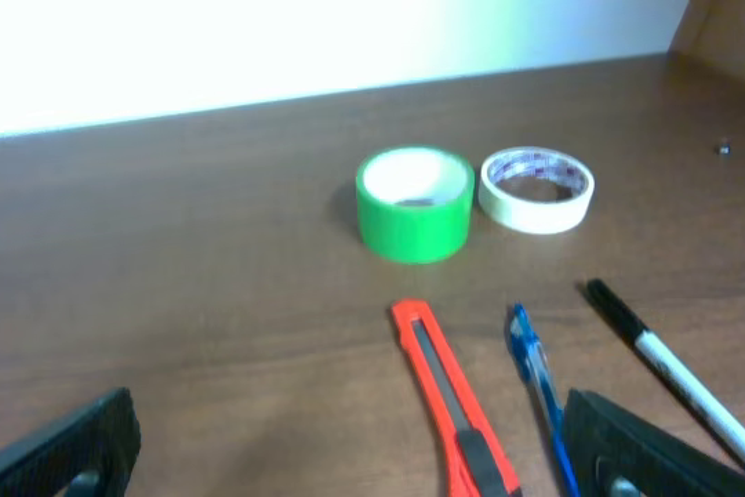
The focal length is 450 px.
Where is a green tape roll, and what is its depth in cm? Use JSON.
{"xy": [414, 178], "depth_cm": 38.4}
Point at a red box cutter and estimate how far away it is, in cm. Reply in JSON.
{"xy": [478, 464], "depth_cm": 21.4}
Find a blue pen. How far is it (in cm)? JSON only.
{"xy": [527, 347], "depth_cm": 26.8}
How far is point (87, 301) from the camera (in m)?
0.332
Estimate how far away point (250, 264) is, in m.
0.352
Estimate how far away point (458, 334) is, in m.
0.288
